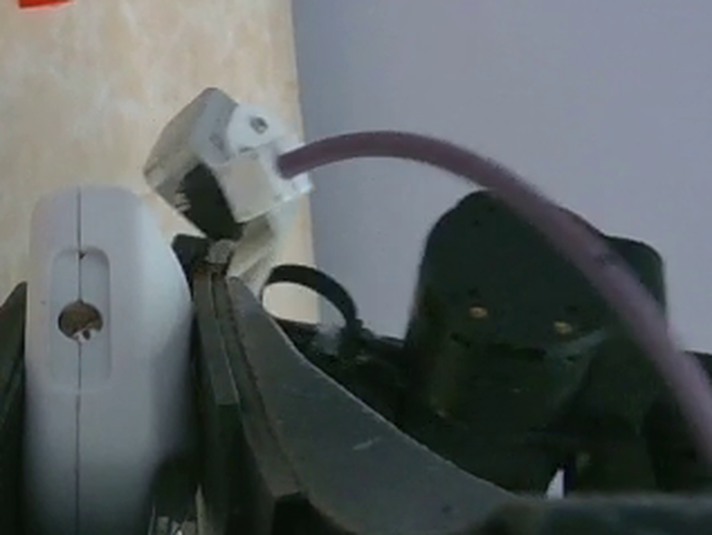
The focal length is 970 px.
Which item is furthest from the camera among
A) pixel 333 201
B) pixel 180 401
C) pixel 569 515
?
pixel 333 201

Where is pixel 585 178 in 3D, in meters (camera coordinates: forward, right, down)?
(0.861, 0.183, -0.076)

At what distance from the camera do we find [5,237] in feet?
1.448

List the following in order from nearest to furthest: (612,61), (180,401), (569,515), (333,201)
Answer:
(569,515) → (180,401) → (612,61) → (333,201)

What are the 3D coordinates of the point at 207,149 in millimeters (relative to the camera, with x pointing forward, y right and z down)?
(296, -46, -36)

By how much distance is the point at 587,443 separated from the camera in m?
0.328

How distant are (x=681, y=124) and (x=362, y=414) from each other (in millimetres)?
784

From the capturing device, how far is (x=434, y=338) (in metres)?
0.301

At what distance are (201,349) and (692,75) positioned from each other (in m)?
0.774

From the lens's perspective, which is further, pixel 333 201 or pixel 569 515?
pixel 333 201

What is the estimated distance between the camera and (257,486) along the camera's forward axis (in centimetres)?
8.6

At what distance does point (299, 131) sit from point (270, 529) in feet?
2.585

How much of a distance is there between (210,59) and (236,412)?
23.60 inches

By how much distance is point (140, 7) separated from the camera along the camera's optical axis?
57.3cm

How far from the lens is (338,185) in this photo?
914 millimetres

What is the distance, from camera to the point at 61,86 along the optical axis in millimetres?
489

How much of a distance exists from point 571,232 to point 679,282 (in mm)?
583

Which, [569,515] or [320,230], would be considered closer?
[569,515]

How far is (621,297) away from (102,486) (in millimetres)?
218

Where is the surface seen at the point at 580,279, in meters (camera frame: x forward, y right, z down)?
(0.302, 0.062, 0.003)

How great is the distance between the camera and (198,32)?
0.655 meters

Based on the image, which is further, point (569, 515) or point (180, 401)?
point (180, 401)

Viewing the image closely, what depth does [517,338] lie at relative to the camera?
0.288 m
